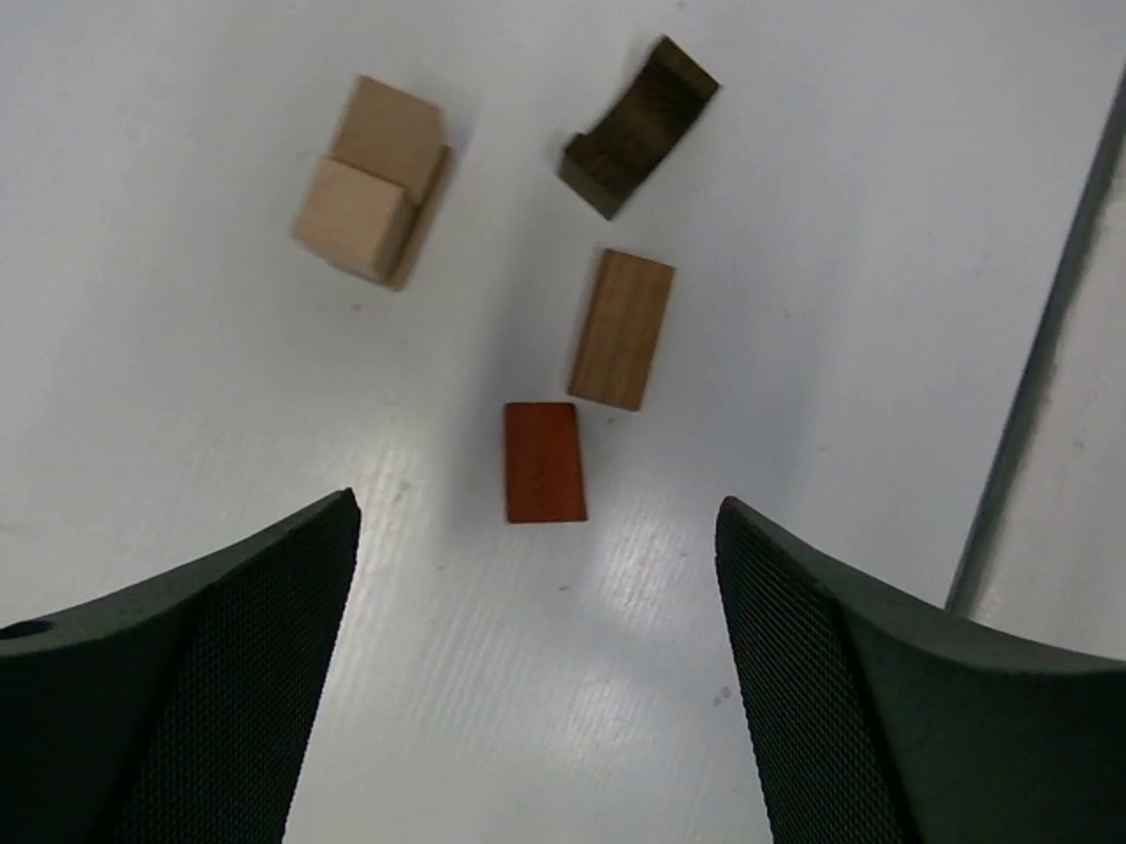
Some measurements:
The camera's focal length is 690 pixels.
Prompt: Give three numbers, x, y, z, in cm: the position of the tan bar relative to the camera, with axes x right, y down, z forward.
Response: (2.3, -3.9, 27.1)

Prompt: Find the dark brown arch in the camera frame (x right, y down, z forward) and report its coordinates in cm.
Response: (3.0, -11.9, 26.9)

